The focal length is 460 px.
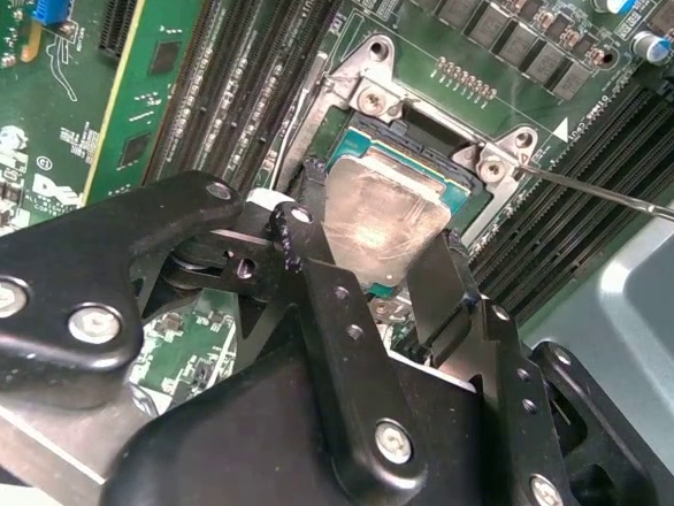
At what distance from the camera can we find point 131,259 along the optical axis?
0.245ft

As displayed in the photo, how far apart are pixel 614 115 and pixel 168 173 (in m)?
0.147

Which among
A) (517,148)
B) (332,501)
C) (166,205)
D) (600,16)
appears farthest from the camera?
(517,148)

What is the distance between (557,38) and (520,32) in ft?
0.046

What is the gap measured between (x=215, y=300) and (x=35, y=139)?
0.284 ft

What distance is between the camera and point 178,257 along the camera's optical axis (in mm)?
99

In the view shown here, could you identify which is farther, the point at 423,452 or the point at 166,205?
the point at 166,205

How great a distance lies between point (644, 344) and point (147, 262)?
15.8 centimetres

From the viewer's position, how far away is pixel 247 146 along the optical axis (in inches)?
5.94

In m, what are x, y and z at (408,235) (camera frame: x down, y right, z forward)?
(-0.006, 0.024, 0.149)

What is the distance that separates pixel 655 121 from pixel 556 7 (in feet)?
0.167

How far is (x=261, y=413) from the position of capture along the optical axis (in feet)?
0.210

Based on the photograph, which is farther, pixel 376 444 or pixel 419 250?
pixel 419 250

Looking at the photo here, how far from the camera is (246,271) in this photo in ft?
0.351

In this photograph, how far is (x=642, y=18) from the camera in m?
0.127

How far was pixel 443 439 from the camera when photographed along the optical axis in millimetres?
76

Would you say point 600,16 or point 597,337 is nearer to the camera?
point 600,16

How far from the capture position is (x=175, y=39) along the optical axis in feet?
0.399

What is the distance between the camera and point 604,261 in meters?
0.175

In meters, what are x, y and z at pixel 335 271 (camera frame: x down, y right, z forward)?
(0.004, 0.000, 0.093)

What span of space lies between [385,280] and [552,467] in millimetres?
93

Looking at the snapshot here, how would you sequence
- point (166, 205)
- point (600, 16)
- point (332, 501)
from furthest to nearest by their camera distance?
point (600, 16), point (166, 205), point (332, 501)

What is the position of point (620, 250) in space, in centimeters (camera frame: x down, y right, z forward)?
(-0.1, 10.9, 17.3)
